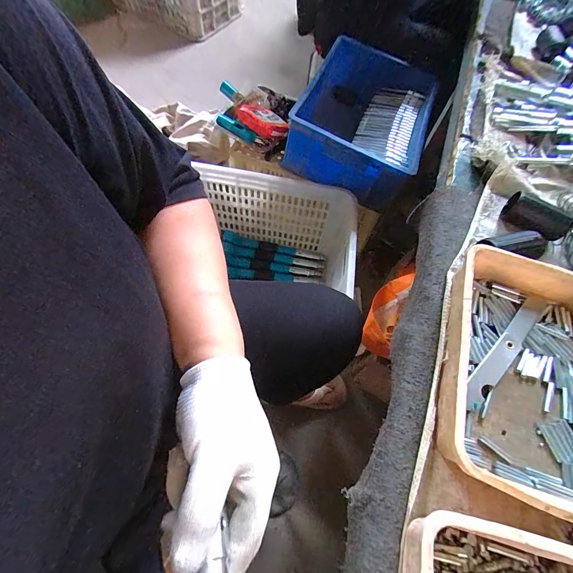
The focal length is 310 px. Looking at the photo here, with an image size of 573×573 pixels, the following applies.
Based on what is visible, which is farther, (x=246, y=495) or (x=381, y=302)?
(x=381, y=302)

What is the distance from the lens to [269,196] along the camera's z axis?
829mm

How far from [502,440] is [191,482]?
249 millimetres

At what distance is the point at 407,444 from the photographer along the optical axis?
251 millimetres

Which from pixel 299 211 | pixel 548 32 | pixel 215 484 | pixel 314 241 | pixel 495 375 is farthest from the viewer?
pixel 314 241

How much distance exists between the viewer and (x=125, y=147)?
0.213 meters

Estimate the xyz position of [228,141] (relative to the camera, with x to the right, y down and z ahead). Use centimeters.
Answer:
(-16.5, -41.1, 87.7)

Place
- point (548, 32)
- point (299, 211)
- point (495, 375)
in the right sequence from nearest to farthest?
point (495, 375) → point (548, 32) → point (299, 211)

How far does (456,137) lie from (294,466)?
773 millimetres

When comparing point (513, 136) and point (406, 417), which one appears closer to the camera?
point (406, 417)

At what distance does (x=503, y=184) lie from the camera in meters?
0.379

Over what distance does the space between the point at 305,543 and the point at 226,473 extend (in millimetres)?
686

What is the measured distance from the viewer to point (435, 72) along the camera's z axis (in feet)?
2.610

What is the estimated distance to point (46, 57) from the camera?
0.160m

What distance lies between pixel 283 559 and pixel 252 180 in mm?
886

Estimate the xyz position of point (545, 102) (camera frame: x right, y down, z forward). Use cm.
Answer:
(37.6, -26.7, 44.9)

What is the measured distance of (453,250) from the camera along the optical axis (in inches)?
13.66

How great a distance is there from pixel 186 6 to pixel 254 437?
2104 mm

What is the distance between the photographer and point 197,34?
5.458 feet

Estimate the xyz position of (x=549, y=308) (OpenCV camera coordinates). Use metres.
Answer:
(0.266, 0.023, 0.312)

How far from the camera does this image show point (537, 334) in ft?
0.978

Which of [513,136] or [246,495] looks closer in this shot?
[246,495]

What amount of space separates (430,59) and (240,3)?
5.374 ft
